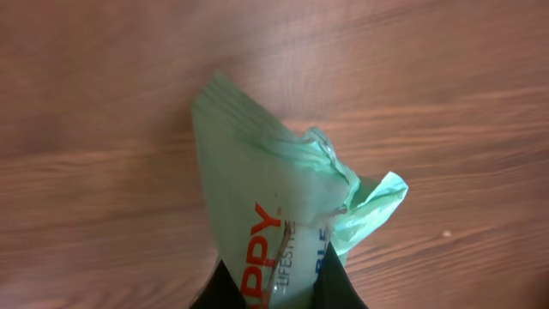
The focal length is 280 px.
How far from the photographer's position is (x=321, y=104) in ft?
0.895

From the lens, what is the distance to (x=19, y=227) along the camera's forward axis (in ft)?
0.909

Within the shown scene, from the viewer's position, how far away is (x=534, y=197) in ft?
1.060

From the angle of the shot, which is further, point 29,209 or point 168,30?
point 29,209

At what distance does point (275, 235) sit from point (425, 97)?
27.2 centimetres

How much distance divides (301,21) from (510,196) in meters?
0.309

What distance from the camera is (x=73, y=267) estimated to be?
294 mm

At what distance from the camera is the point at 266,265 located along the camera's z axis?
6.5cm

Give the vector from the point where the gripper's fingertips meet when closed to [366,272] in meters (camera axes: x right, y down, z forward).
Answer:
(0.109, 0.105, 0.234)

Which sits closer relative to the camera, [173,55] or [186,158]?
[173,55]

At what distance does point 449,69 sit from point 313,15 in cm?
14.7

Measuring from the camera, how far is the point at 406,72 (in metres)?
0.272

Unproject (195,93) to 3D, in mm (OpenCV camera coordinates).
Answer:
(-75, -58, 260)

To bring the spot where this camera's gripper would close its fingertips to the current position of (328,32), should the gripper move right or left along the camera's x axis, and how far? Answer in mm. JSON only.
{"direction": "right", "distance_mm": 50}

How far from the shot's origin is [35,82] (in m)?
0.245

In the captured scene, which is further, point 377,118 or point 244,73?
point 377,118

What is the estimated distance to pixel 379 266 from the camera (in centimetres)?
32.9

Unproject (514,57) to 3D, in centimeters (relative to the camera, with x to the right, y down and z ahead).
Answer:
(24.1, -9.9, 27.8)

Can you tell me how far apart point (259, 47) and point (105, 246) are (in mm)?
258

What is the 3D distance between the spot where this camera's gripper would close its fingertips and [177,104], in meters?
0.206

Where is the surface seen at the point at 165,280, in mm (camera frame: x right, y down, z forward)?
(-122, 139, 308)

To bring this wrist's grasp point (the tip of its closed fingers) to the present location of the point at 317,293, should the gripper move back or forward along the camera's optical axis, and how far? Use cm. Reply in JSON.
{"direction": "back", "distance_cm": 3.6}

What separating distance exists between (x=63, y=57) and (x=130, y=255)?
7.97 inches

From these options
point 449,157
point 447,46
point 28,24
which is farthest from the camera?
point 449,157

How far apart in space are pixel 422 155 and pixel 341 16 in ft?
0.543

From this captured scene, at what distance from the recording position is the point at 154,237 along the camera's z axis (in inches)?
11.54

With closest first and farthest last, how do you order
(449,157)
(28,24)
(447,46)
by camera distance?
(28,24)
(447,46)
(449,157)
